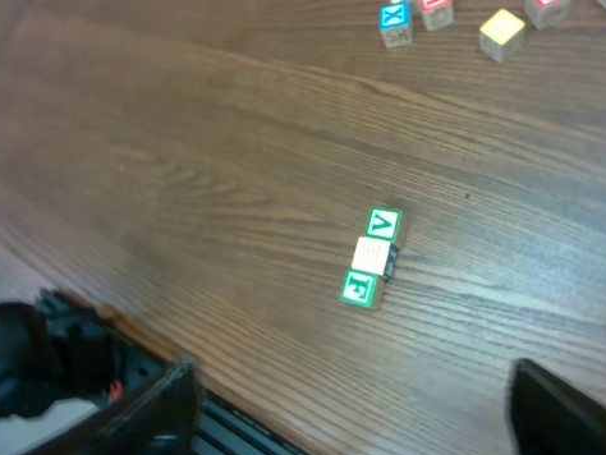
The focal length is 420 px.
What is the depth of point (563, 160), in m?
0.370
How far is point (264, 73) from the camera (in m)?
0.508
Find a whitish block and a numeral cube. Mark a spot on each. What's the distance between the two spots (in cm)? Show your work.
Whitish block: at (436, 23), depth: about 44.0 cm
Numeral cube: at (362, 286), depth: about 36.6 cm
Offset in the image plane: about 28.1 cm
Depth offset = 44.0 - 36.6 = 7.4 cm
Distance = sqrt(offset in the image plane^2 + depth offset^2) = sqrt(28.1^2 + 7.4^2) = 29.1 cm
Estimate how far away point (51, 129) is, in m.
0.612
